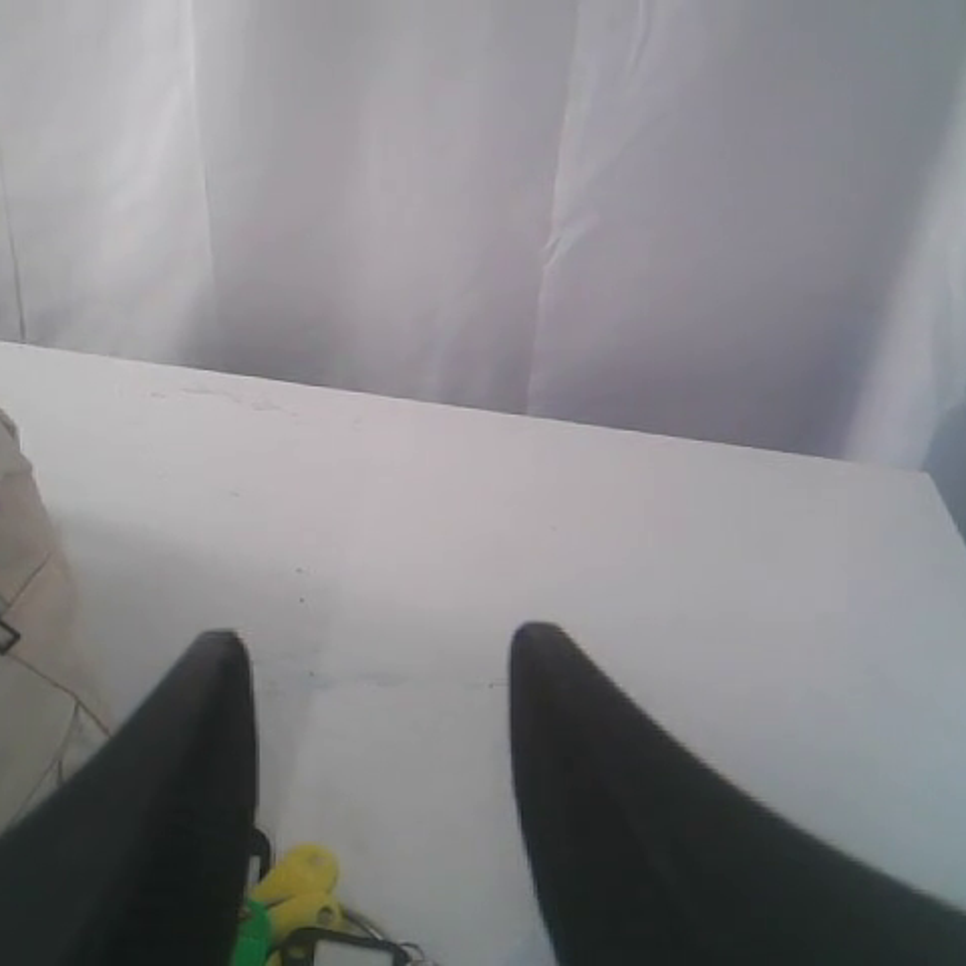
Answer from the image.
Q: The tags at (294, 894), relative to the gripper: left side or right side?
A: Left
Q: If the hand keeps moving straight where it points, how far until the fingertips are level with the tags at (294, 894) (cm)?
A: 19.6 centimetres
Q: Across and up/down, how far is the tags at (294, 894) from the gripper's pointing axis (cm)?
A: 2.5 centimetres left and 22.1 centimetres down
